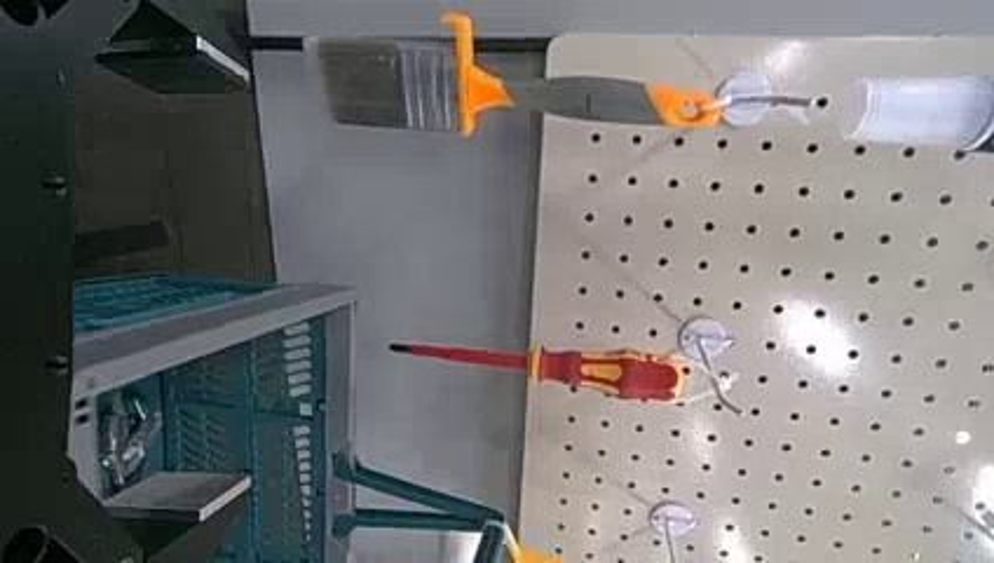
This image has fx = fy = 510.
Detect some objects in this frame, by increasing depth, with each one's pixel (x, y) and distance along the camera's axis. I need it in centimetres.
- white cylinder: [903, 111]; 23.7 cm
- teal plastic crate: [123, 301]; 28.2 cm
- teal yellow tool: [378, 83]; 29.6 cm
- orange gray paintbrush: [620, 374]; 32.5 cm
- white pegboard: [854, 285]; 36.0 cm
- metal pegboard hook: [702, 338]; 39.0 cm
- metal pegboard hook: [669, 519]; 44.5 cm

